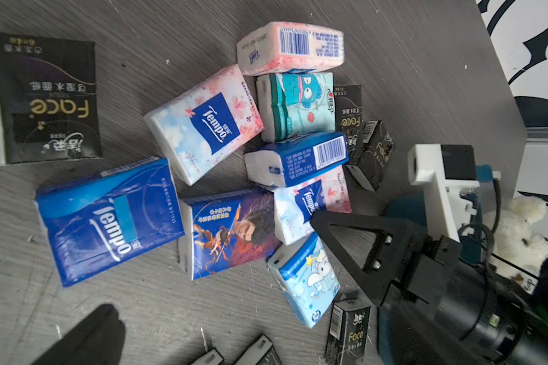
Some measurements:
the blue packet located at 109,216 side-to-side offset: 81 millimeters left
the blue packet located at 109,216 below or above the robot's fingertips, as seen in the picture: above
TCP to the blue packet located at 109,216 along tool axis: 73 millimeters
